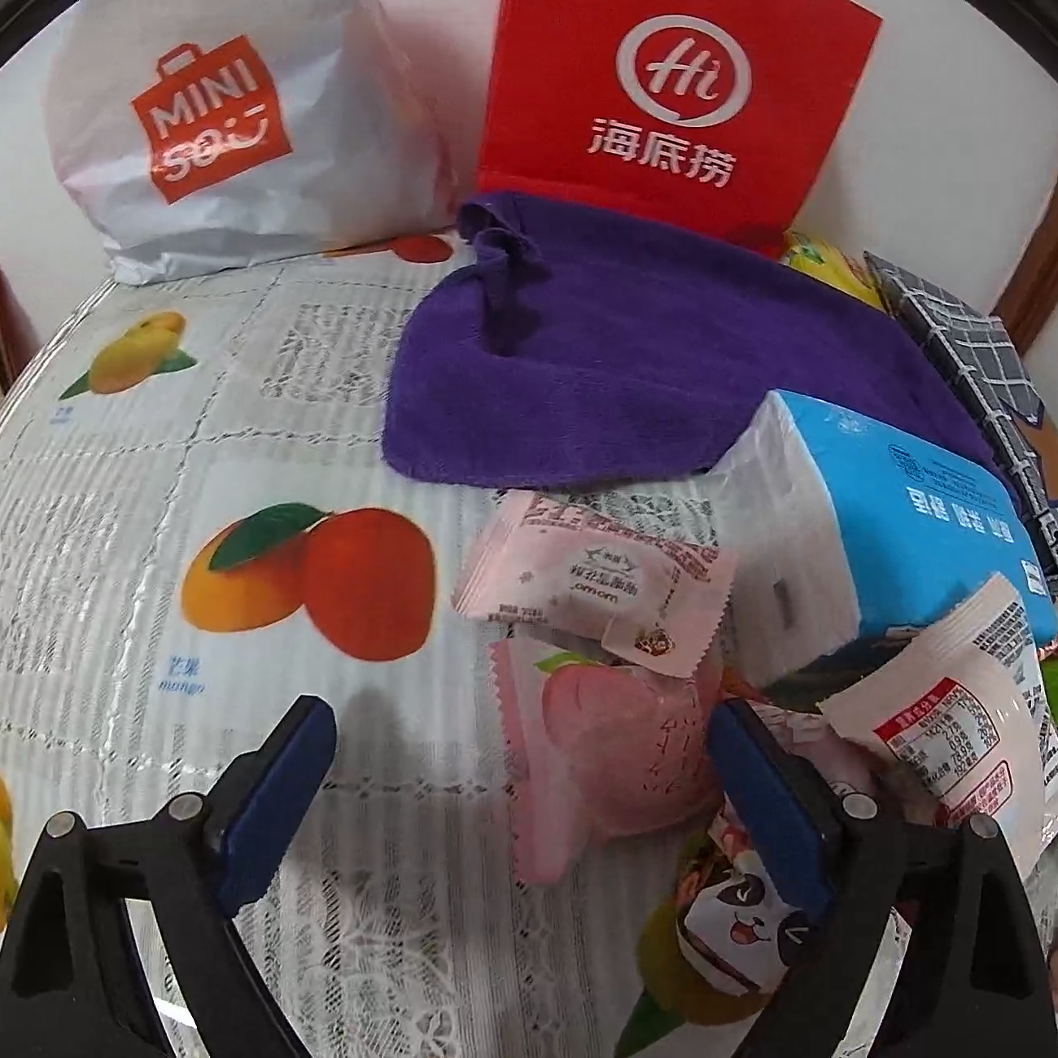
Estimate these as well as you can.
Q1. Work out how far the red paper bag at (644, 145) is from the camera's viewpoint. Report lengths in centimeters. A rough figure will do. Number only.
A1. 23

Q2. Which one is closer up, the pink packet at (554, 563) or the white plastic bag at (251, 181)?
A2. pink packet

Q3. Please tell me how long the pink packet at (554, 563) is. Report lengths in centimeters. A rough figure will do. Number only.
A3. 8

